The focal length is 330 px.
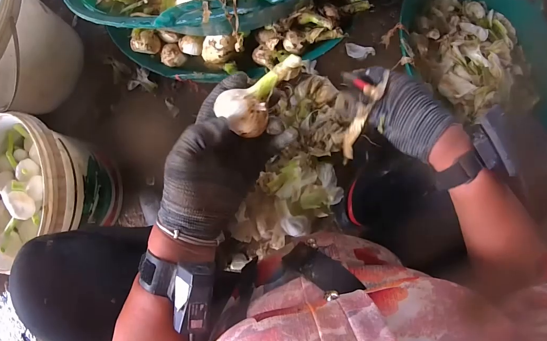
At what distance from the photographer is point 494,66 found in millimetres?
586

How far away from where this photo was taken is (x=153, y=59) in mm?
573

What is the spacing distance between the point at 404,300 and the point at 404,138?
0.537 ft

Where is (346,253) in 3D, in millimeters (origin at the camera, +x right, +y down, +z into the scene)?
(84, 95, 361)

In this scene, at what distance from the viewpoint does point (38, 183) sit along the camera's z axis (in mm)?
469

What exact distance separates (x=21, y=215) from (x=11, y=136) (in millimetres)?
205

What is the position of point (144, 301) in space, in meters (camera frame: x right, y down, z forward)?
(-0.125, 0.125, 0.277)

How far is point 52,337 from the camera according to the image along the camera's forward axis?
0.255 meters

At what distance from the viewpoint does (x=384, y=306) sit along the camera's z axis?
0.737 feet

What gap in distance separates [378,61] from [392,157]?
0.283 metres

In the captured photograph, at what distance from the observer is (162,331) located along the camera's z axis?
266 millimetres

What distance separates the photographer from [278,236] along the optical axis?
685 mm

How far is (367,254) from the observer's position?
0.365 meters

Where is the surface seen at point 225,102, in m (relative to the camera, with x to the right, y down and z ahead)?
(-0.044, -0.064, 0.294)

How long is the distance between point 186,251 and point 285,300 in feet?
0.349

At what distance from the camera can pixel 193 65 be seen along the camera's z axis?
1.906 ft
